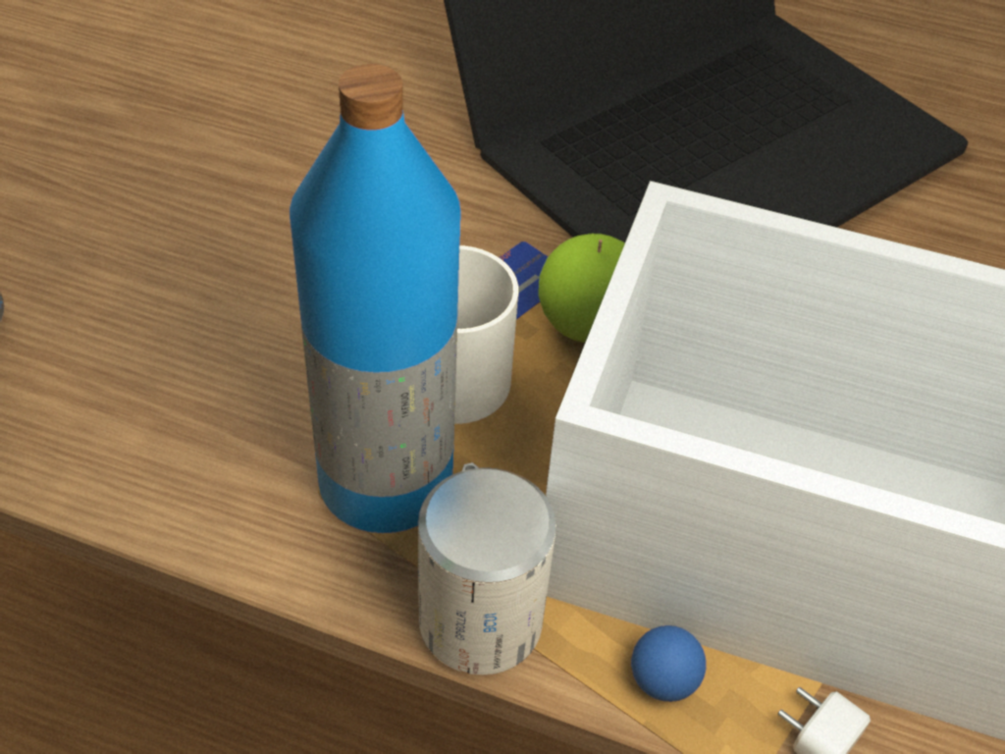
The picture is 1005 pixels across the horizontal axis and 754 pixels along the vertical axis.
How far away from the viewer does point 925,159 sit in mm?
1045

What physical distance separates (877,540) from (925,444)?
0.752 feet

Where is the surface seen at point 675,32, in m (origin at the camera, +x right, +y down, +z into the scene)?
(0.155, -0.307, 1.114)

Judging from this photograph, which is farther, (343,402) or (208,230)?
(208,230)

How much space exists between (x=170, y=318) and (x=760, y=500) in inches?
18.58

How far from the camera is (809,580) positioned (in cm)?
66.8

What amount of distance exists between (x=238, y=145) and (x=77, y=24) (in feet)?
0.774

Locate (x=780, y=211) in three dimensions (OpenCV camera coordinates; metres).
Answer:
(0.222, -0.132, 0.993)

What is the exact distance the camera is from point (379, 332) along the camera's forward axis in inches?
25.57

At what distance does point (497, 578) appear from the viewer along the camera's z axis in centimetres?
64.8

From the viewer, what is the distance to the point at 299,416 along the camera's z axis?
85.0 centimetres

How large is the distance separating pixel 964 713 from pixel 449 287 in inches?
14.97

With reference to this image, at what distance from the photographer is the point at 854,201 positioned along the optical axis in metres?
1.005

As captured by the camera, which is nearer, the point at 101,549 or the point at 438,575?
the point at 438,575

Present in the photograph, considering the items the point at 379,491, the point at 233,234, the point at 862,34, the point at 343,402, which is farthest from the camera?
the point at 862,34

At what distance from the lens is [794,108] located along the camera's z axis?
108.2 centimetres

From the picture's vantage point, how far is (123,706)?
1.410 meters
